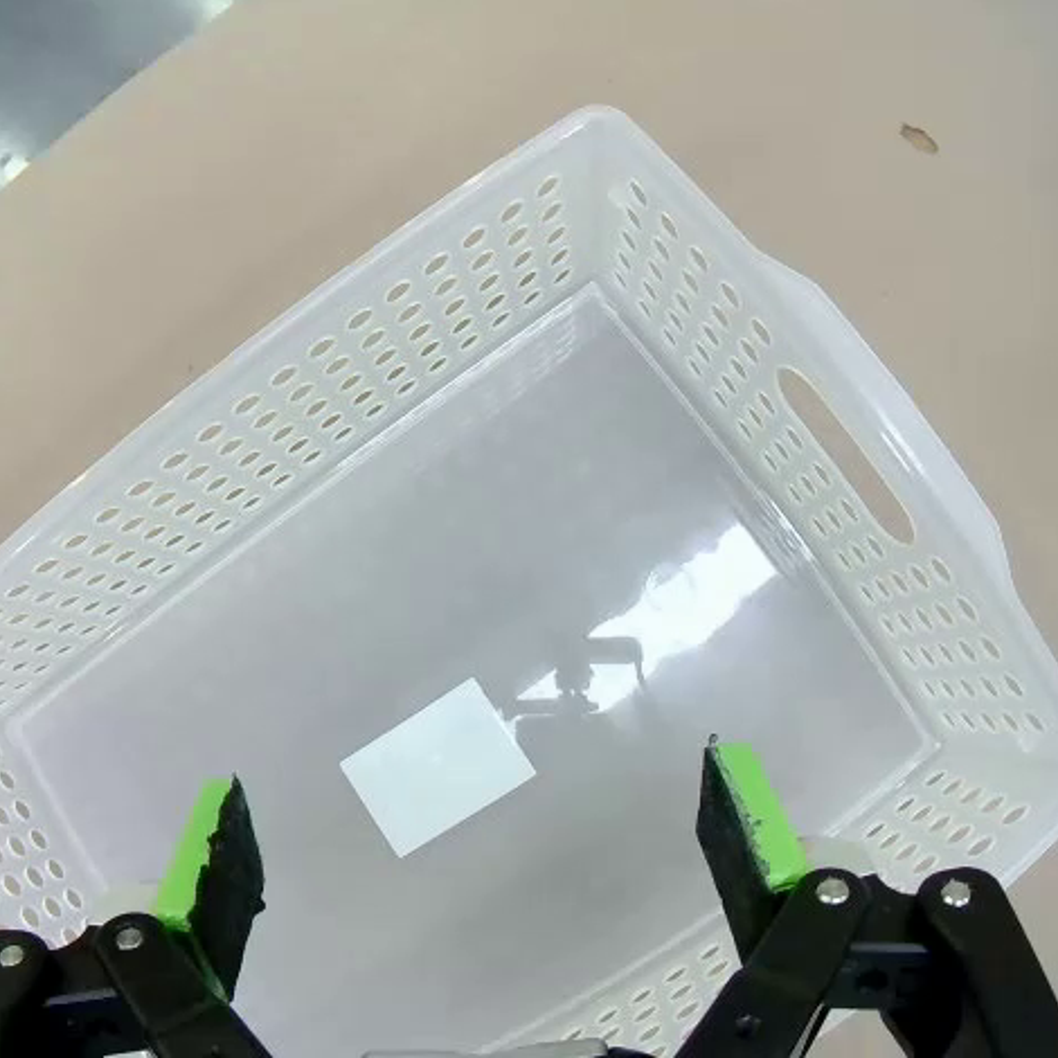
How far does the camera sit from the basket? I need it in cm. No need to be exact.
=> The camera is separated from the basket by 21 cm.
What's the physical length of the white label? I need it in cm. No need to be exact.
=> The object referred to as the white label is roughly 5 cm long.
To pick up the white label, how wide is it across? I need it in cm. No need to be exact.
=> A gripper closing on the white label needs an opening of about 4 cm.
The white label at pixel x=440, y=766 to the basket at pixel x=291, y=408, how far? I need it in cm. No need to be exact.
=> The direct distance between the white label and the basket works out to 11 cm.
